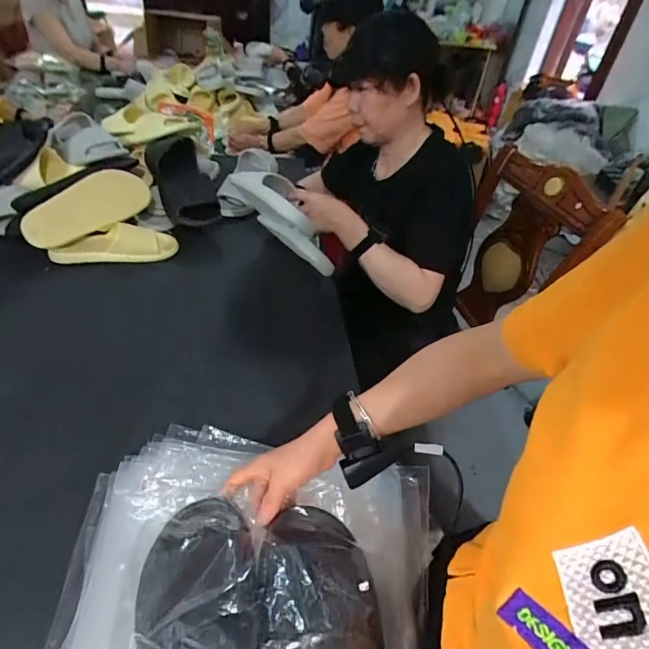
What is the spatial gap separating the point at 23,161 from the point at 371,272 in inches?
35.15

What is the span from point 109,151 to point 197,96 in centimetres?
139.0

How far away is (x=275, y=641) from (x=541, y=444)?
0.26 metres

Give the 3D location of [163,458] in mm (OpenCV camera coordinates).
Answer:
(-194, 162, 501)

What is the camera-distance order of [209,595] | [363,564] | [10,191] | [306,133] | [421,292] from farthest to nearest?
[306,133]
[10,191]
[421,292]
[363,564]
[209,595]

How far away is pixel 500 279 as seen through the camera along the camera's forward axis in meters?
1.28

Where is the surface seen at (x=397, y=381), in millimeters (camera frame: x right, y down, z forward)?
(73, 56, 412)

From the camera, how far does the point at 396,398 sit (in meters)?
0.41

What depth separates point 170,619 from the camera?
33.2 cm

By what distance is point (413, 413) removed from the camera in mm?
414

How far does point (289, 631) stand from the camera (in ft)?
1.07

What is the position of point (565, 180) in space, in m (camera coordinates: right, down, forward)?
(0.595, -0.357, 1.024)

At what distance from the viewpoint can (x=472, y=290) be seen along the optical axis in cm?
129.9

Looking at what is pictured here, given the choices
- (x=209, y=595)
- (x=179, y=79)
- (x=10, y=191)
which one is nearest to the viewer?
(x=209, y=595)

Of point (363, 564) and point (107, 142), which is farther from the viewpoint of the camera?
point (107, 142)

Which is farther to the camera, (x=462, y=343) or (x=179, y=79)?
(x=179, y=79)

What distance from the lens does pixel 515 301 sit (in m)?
1.17

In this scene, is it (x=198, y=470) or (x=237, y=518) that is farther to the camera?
(x=198, y=470)

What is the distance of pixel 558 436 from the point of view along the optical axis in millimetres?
209

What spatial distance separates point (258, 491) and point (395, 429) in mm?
169

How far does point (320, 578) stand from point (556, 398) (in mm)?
271

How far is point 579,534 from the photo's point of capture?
0.18 metres

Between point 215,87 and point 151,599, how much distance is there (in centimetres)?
238.2
